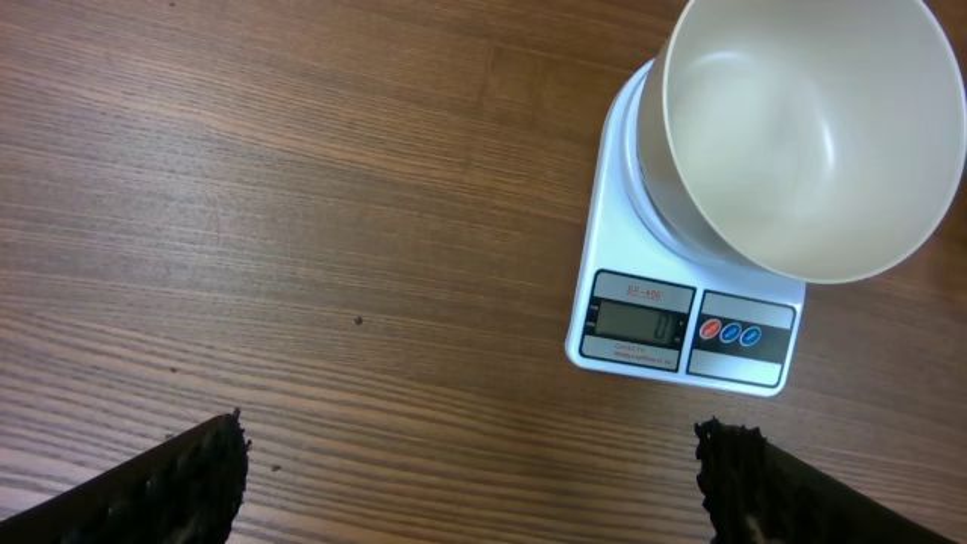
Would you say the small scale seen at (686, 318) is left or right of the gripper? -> right
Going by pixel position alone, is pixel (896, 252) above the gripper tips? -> yes
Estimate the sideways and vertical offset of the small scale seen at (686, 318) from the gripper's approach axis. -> 0.127 meters to the right, 0.089 meters down
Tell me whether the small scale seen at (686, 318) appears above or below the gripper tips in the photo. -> above
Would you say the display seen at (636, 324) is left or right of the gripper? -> right
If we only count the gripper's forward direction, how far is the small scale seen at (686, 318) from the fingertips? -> 0.194 meters
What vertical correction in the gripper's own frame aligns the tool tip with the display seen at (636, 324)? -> 0.090 meters down
